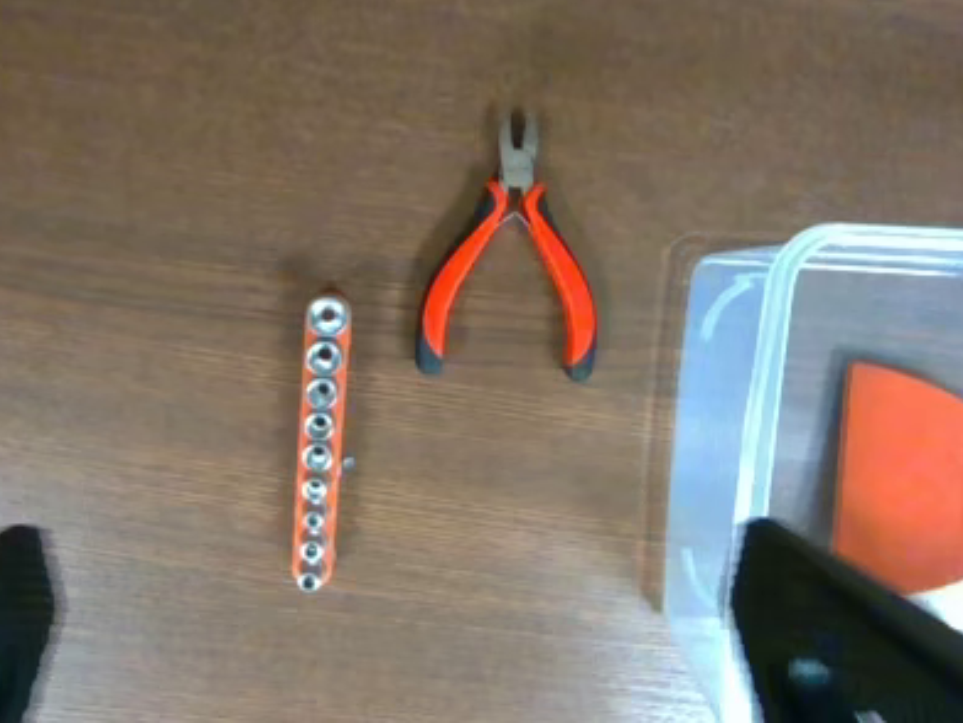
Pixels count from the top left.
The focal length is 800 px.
> For alignment with the orange socket strip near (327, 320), is a left correction of the hand required?
Yep.
> Please say if the scraper is on the left or right of the tool. Use a full sentence.
To reach the scraper, the hand has to go right.
> sideways offset the orange blade vs gripper
Give it in millimetres. Use a full sentence.
The left/right gap between the gripper fingers and the orange blade measures 216 mm right.
> How far forward, along the gripper's axis, is the orange blade from the tips of the jaws, in millimetres? Use a full sentence.
The gripper's remaining advance to be level with the orange blade is 197 mm.
